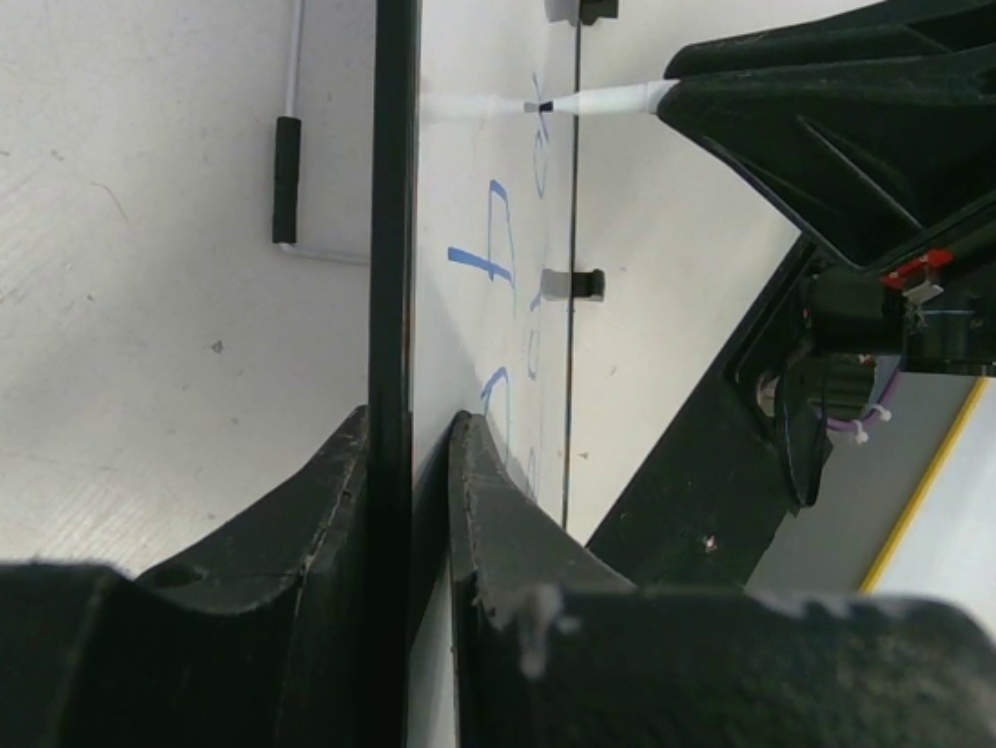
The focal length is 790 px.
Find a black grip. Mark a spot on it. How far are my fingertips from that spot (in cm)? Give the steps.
Where the fingertips would meet: pixel (414, 429), depth ≈ 14.9 cm
Black grip: pixel (289, 126), depth ≈ 33.3 cm
Forward = object depth - fingertip depth = 33.3 - 14.9 = 18.4 cm
Right of the fingertips ≈ -6.0 cm
Down from the fingertips ≈ -10.8 cm
Distance = √(forward² + right² + down²) = √(18.4² + (-6.0)² + (-10.8)²) = 22.2 cm
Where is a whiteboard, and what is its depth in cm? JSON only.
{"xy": [993, 549], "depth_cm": 67.8}
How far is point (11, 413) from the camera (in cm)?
27.9
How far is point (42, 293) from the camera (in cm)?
28.4
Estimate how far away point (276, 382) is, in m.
0.333
